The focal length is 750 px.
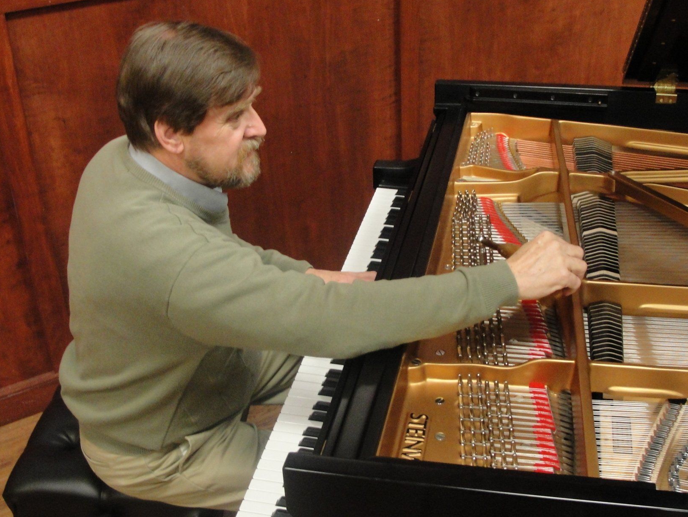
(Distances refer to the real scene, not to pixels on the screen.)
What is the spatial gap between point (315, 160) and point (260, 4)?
754 millimetres

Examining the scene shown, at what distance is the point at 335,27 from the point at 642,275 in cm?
180

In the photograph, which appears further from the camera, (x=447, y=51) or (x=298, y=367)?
(x=447, y=51)

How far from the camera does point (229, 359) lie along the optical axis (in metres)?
1.91

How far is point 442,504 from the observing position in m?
1.22

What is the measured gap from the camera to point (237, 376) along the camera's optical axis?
6.42 ft

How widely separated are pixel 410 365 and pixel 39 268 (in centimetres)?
189

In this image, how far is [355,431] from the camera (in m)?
1.36

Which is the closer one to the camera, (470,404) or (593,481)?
(593,481)

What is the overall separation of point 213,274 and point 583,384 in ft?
2.52

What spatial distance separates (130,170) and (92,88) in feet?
4.22

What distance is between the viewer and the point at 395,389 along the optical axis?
1.48 meters

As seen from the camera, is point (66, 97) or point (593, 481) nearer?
point (593, 481)

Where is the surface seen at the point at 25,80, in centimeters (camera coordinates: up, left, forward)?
(62, 112, 269)

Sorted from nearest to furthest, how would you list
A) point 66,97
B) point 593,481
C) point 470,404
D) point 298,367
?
point 593,481, point 470,404, point 298,367, point 66,97

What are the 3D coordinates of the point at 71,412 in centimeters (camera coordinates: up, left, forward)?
(-42, 74, 207)

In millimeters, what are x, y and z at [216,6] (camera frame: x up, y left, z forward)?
(979, 496, 2957)

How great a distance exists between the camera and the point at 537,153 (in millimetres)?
2593

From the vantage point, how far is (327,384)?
180cm

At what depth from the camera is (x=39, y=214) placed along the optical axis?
112 inches

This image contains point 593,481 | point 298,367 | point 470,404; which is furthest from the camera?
point 298,367

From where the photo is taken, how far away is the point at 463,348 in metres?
1.70

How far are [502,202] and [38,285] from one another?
1.82 metres
